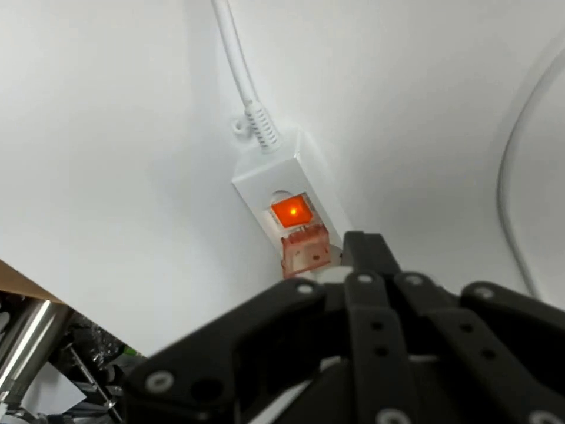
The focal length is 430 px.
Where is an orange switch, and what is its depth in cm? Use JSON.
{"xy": [292, 209], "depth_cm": 27.2}
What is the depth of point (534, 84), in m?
0.26
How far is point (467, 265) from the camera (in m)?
0.34
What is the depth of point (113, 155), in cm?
30.3
